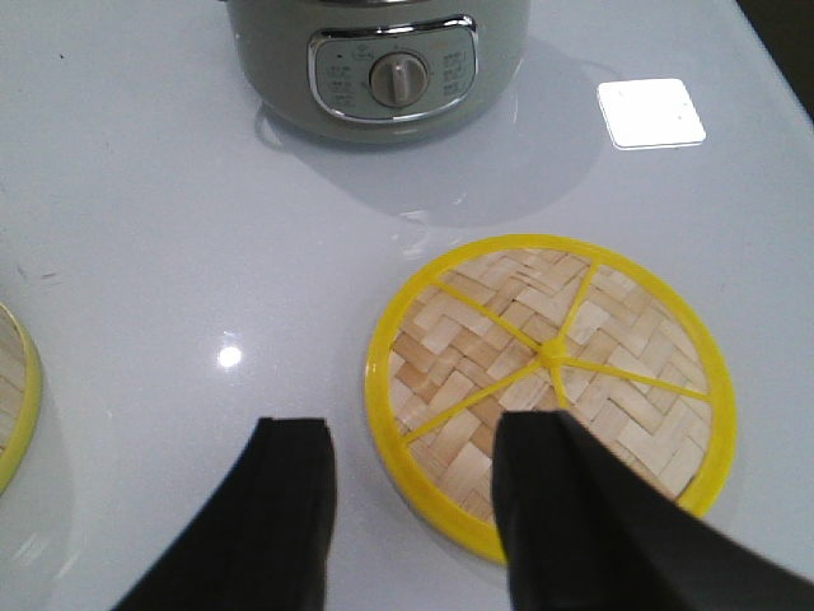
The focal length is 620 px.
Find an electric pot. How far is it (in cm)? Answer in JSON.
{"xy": [382, 63], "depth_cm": 42.9}
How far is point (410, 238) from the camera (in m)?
0.474
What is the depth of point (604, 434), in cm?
35.1
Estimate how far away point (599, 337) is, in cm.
38.2
